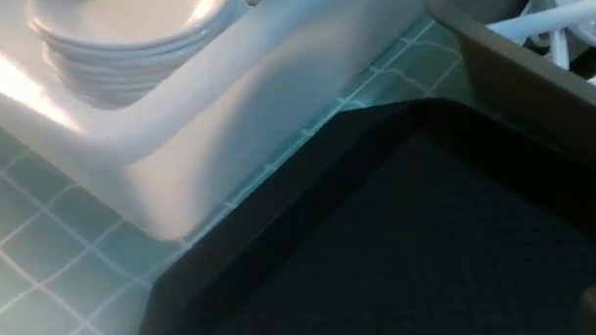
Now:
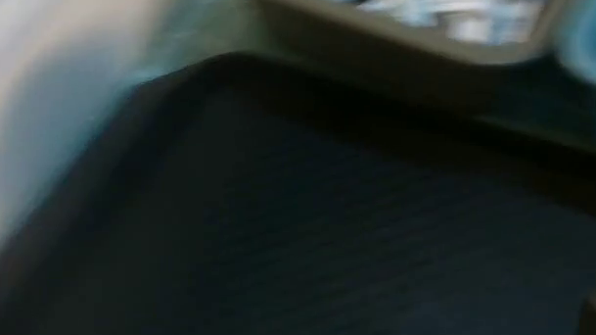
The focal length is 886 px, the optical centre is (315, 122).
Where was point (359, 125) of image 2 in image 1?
[551, 192]
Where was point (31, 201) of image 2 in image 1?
[233, 197]
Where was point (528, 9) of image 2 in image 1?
out of view
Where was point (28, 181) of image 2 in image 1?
[235, 179]
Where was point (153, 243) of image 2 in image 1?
[338, 261]
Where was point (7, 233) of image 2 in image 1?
[207, 222]
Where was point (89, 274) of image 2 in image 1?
[276, 276]
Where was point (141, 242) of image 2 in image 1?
[327, 257]
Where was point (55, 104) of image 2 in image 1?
[275, 114]
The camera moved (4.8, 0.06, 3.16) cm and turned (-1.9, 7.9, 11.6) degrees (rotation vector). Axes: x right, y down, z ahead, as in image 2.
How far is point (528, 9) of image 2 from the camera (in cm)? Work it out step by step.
Match in image 1: out of view, so can't triangulate
Estimated depth ≈ 54.1 cm
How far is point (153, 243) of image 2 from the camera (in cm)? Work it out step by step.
Match in image 1: (338, 261)
Lens distortion: small
Corrected for the turn = (338, 261) rotated by (1.9, -7.9, -11.6) degrees = (241, 237)
Shift in x = 241 − 153 = 88 px
Pixels from centre = 241 − 315 = -74 px
Depth = (focal length × move right − pixels from centre × move ahead) / shift = (886 × 4.8 − (-74) × 3.16) / 88 = (4252.8 − (-233.84)) / 88 = 4486.64 / 88 = 51.0 cm
